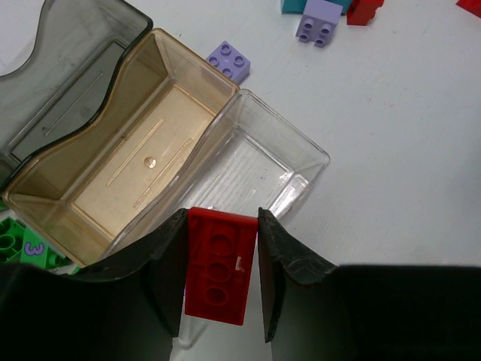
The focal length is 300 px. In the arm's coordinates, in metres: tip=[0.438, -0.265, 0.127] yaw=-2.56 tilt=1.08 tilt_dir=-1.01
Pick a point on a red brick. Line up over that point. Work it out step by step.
Red brick: at (218, 263)
Spot straight below the gripper: (224, 216)
Offset right in the picture: about -0.003 m
Offset up in the picture: about -0.022 m
Picture right, in the arm's axes = (cos(yaw), sin(yaw)) = (cos(-2.56), sin(-2.56)) = (-0.836, -0.549)
Picture up, in the arm's axes = (-sin(yaw), cos(yaw)) = (0.549, -0.836)
Move = offset right * picture right + offset up * picture up = -0.003 * (-0.836, -0.549) + (-0.022) * (0.549, -0.836) = (-0.010, 0.020) m
Target = tip + move = (0.438, -0.265) + (-0.010, 0.020) = (0.428, -0.245) m
Distance to move = sqrt((-0.010)^2 + 0.020^2) = 0.022 m
Lined up to begin with (within 0.02 m)? 0.022 >= 0.02, so no
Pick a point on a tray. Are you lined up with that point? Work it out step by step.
Tray: at (304, 154)
Spot straight below the gripper: (224, 216)
Offset right in the picture: about 0.060 m
Offset up in the picture: about 0.053 m
Picture right, in the arm's axes = (cos(yaw), sin(yaw)) = (cos(-2.56), sin(-2.56)) = (-0.836, -0.549)
Picture up, in the arm's axes = (-sin(yaw), cos(yaw)) = (0.549, -0.836)
Move = offset right * picture right + offset up * picture up = 0.060 * (-0.836, -0.549) + 0.053 * (0.549, -0.836) = (-0.021, -0.077) m
Target = tip + move = (0.438, -0.265) + (-0.021, -0.077) = (0.417, -0.342) m
Distance to move = sqrt((-0.021)^2 + (-0.077)^2) = 0.080 m
Lined up (within 0.02 m)? 0.080 >= 0.02, so no
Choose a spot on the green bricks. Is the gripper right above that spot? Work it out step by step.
Green bricks: at (26, 244)
Spot straight below the gripper: (224, 216)
Offset right in the picture: about -0.149 m
Offset up in the picture: about -0.016 m
Picture right, in the arm's axes = (cos(yaw), sin(yaw)) = (cos(-2.56), sin(-2.56)) = (-0.836, -0.549)
Picture up, in the arm's axes = (-sin(yaw), cos(yaw)) = (0.549, -0.836)
Move = offset right * picture right + offset up * picture up = -0.149 * (-0.836, -0.549) + (-0.016) * (0.549, -0.836) = (0.116, 0.095) m
Target = tip + move = (0.438, -0.265) + (0.116, 0.095) = (0.554, -0.170) m
Distance to move = sqrt(0.116^2 + 0.095^2) = 0.150 m
Lined up (within 0.02 m)? 0.150 >= 0.02, so no
